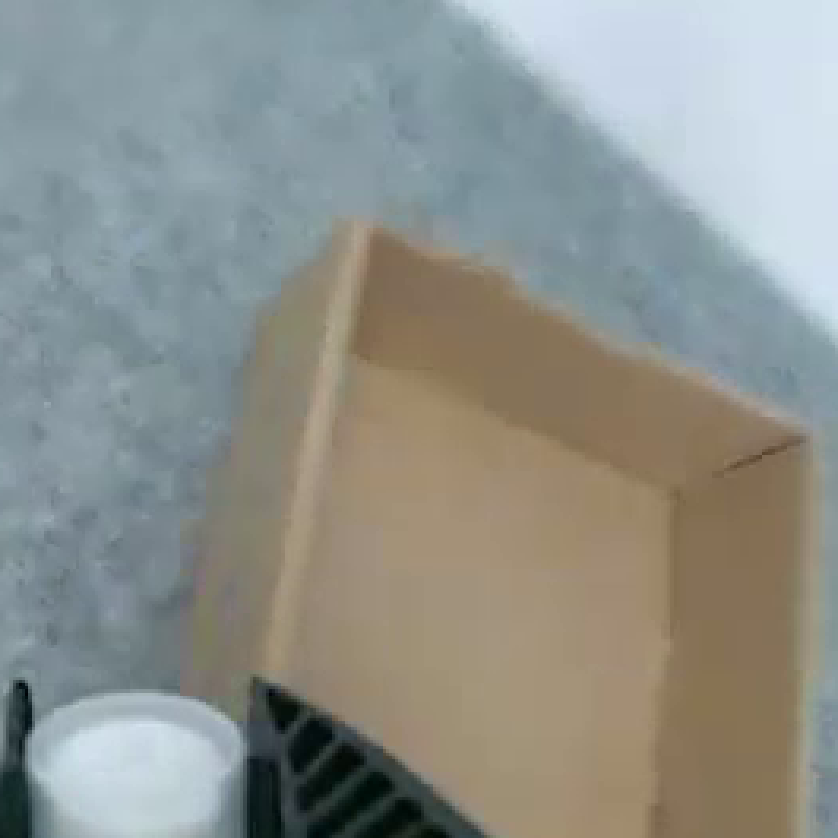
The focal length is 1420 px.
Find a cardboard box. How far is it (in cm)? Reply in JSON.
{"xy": [706, 605], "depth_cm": 38.4}
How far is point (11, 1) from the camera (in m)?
0.342
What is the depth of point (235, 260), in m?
0.347
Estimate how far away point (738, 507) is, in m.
0.386
